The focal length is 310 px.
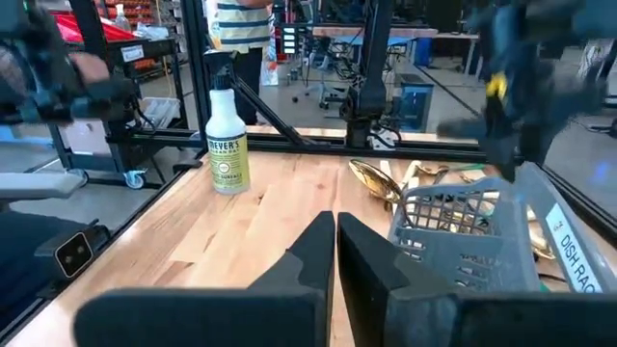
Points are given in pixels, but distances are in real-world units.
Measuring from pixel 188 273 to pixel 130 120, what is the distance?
57.3cm

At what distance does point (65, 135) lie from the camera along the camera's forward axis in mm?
1851

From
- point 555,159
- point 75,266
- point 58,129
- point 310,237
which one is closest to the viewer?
point 310,237

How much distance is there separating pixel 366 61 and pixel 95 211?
1802 millimetres

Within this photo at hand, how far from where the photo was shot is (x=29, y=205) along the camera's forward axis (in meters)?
1.807

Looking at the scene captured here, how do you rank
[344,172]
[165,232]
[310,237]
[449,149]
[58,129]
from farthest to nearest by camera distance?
[58,129]
[449,149]
[344,172]
[165,232]
[310,237]

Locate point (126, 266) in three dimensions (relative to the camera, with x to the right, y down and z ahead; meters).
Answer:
(-0.237, 0.126, 0.408)

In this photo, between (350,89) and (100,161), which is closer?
(350,89)

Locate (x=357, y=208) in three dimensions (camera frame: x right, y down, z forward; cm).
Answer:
(8.5, 6.5, 53.5)

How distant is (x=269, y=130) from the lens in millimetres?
855

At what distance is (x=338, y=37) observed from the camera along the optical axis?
2198mm

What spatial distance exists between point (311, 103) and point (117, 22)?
2251 millimetres

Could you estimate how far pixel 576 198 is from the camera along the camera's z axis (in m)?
0.540

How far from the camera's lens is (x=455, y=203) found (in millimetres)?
331

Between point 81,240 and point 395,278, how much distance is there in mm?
455

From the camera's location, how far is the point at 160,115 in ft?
7.415

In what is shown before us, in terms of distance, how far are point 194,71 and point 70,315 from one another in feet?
1.689

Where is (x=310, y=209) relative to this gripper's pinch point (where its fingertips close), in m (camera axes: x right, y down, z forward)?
(-0.005, 0.047, 0.423)

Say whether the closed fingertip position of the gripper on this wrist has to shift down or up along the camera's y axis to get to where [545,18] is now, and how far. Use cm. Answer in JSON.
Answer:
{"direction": "up", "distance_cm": 17.1}

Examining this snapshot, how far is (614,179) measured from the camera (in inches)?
86.18

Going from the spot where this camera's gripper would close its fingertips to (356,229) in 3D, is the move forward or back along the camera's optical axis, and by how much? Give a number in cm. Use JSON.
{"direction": "back", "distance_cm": 2.1}

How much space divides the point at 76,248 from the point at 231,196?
242 mm

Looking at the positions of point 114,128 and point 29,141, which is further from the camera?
point 29,141

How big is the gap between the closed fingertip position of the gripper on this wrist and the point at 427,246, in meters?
0.219

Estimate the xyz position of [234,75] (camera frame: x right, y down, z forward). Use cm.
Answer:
(-11.8, -15.5, 50.8)

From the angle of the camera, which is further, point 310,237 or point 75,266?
point 75,266

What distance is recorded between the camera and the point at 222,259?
42.2 cm
